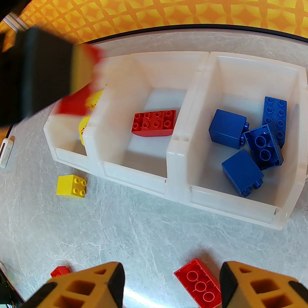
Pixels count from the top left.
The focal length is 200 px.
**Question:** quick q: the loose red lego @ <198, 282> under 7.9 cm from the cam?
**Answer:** No.

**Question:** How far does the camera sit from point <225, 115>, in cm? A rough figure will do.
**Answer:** 23 cm.

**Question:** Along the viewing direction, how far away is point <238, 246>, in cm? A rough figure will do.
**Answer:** 20 cm.

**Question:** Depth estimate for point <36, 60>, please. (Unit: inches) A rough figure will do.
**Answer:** 3 in.

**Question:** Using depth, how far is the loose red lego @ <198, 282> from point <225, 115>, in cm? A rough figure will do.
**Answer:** 20 cm.

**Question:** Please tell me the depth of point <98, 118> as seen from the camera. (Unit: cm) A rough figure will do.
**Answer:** 25 cm.

